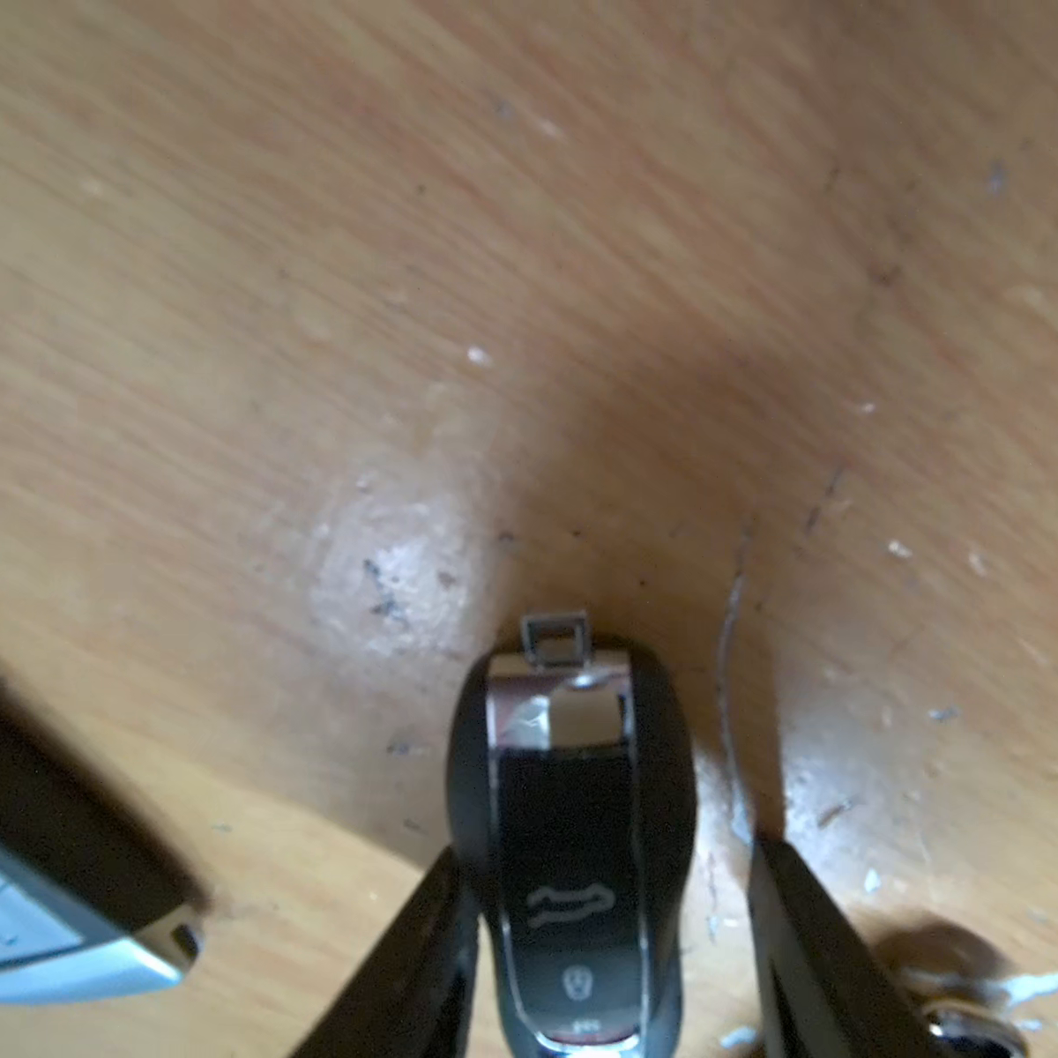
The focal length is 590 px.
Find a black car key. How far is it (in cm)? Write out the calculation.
Location: (569, 747)
Opposite edges: (452, 836), (693, 836)
Size in the image = 693 - 452 = 241 px
Actual size ≈ 3.1 cm
Distance = focal length × actual size / size in the image = 590 × 3.1 / 241 = 7.6 cm
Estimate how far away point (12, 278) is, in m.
0.066
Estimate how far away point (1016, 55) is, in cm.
5.8
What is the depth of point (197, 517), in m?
0.075
